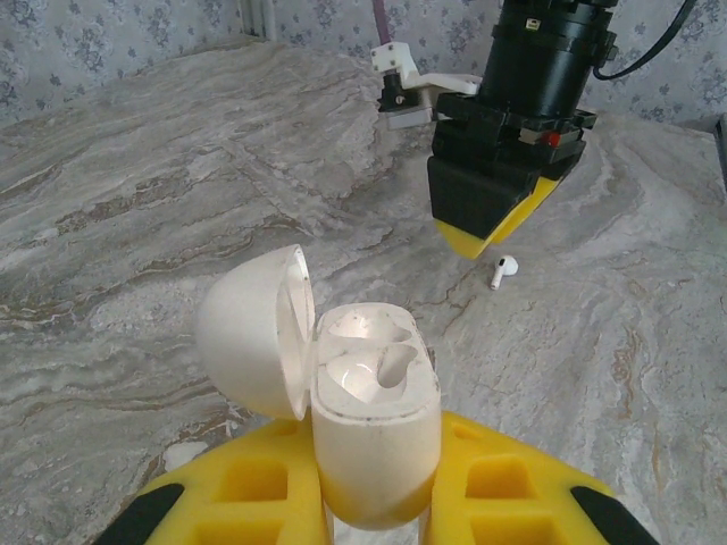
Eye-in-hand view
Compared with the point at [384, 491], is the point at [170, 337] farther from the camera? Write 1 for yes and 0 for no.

1

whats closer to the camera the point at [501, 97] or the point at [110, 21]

The point at [501, 97]

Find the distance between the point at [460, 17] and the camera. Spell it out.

Sixty-five centimetres

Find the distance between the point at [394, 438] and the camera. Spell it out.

Six centimetres

